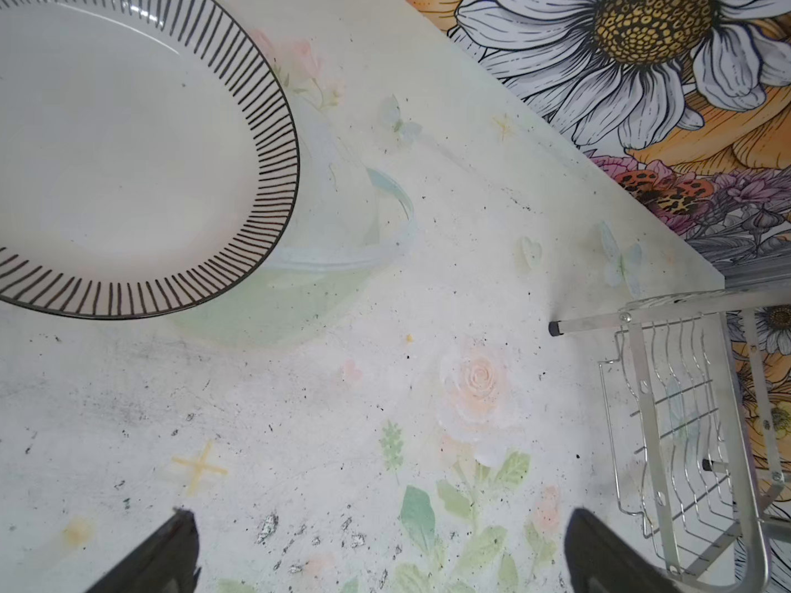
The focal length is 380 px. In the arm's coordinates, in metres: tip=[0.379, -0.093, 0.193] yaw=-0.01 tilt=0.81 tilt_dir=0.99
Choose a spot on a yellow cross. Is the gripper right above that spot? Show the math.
Yellow cross: at (199, 463)
Where the gripper would land: (246, 452)
Gap right in the picture ≈ -0.027 m
Gap up in the picture ≈ -0.004 m
Picture right, in the arm's axes = (cos(yaw), sin(yaw)) = (cos(-0.01), sin(-0.01)) = (1.000, -0.010)
Picture up, in the arm's axes = (-sin(yaw), cos(yaw)) = (0.010, 1.000)
Move = gap right × picture right + gap up × picture up = -0.027 × (1.000, -0.010) + (-0.004) × (0.010, 1.000) = (-0.027, -0.004) m
New position = tip + move = (0.379, -0.093) + (-0.027, -0.004) = (0.352, -0.097) m
Length of the move = √((-0.027)² + (-0.004)²) = 0.027 m
Lined up (within 0.02 m)? 0.027 ≥ 0.02, so no
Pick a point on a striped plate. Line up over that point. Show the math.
Striped plate: at (84, 162)
Where the gripper would land: (246, 452)
Gap right in the picture ≈ -0.103 m
Gap up in the picture ≈ 0.163 m
Picture right, in the arm's axes = (cos(yaw), sin(yaw)) = (cos(-0.01), sin(-0.01)) = (1.000, -0.010)
Picture up, in the arm's axes = (-sin(yaw), cos(yaw)) = (0.010, 1.000)
Move = gap right × picture right + gap up × picture up = -0.103 × (1.000, -0.010) + 0.163 × (0.010, 1.000) = (-0.101, 0.164) m
New position = tip + move = (0.379, -0.093) + (-0.101, 0.164) = (0.278, 0.071) m
Length of the move = √((-0.101)² + 0.164²) = 0.193 m
Lined up already (within 0.02 m)? 0.193 ≥ 0.02, so no
